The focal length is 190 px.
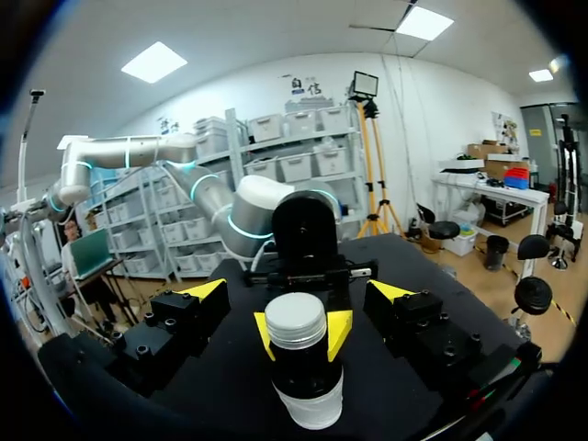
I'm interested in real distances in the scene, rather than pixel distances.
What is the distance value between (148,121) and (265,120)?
2.234 meters

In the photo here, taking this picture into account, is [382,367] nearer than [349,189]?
Yes

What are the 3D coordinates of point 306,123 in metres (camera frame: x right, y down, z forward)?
(0.075, -0.870, 1.661)

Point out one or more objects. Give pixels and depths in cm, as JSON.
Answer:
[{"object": "cap", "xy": [294, 320], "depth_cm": 10.5}]

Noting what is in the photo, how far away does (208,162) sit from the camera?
1967 millimetres

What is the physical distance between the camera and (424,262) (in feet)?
1.455

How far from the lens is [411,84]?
1839mm

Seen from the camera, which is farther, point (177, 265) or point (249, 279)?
point (177, 265)

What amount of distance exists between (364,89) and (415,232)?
1876 mm

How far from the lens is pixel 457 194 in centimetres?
202.8

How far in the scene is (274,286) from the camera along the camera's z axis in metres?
0.194

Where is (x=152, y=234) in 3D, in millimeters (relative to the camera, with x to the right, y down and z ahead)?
(-1768, 218, 1864)

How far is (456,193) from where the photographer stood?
202.4 cm

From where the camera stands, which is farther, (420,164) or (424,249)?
(420,164)

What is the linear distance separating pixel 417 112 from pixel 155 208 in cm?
348.4

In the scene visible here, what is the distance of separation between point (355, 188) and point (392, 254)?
1.711 meters

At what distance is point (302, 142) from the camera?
6.559ft

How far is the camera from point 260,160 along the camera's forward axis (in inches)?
67.30
